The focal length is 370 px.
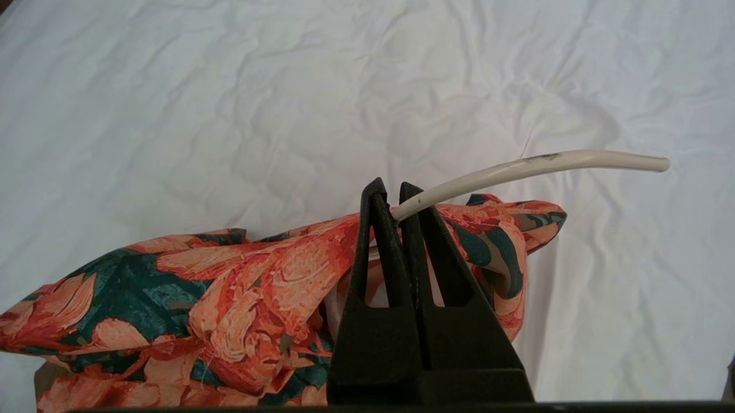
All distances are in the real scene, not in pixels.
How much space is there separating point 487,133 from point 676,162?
237 mm

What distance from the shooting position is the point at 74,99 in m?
0.549

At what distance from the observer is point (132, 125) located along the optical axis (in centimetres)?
53.8

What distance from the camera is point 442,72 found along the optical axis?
1.749 feet

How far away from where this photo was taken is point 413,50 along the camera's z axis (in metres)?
0.547

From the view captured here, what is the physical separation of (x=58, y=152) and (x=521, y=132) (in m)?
0.656

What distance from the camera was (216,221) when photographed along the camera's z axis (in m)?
0.493

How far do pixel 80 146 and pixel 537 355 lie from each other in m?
0.673

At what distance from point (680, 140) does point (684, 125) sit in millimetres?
24

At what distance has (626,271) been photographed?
43.7cm

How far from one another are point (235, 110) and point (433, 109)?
0.939ft

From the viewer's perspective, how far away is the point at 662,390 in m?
0.406

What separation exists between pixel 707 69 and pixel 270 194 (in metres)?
0.621

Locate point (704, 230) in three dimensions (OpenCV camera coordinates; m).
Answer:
(0.403, 0.027, 0.445)

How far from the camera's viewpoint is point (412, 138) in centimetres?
51.4

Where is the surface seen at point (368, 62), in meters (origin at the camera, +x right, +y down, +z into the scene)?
(-0.004, -0.216, 0.548)

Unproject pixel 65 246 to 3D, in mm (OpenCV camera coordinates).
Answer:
(-417, 52, 497)

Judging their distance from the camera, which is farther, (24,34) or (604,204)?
(24,34)

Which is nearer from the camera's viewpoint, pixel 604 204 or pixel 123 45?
pixel 604 204

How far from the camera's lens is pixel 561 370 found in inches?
16.36
